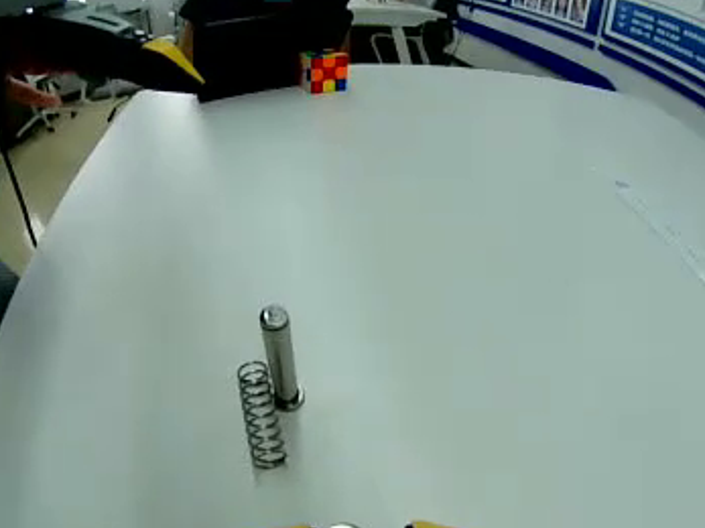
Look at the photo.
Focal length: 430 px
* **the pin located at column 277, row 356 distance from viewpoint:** 17 cm
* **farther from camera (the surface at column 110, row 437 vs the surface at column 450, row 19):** The surface at column 450, row 19
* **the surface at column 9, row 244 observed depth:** 165 cm
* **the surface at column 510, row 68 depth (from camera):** 324 cm
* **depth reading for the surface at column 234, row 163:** 40 cm
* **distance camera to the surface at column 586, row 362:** 22 cm
